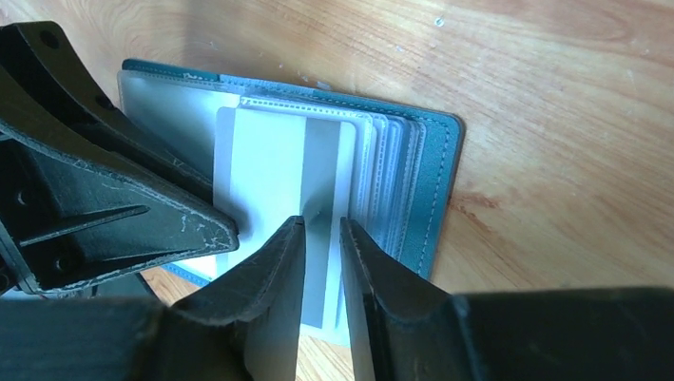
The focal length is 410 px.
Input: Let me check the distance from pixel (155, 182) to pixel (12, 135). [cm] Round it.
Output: Approximately 5 cm.
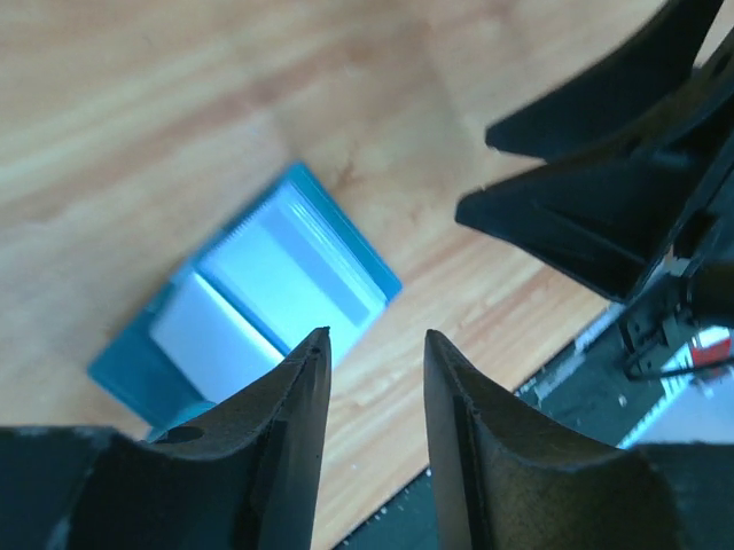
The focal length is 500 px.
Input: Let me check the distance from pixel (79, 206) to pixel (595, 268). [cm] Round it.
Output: Approximately 24 cm.
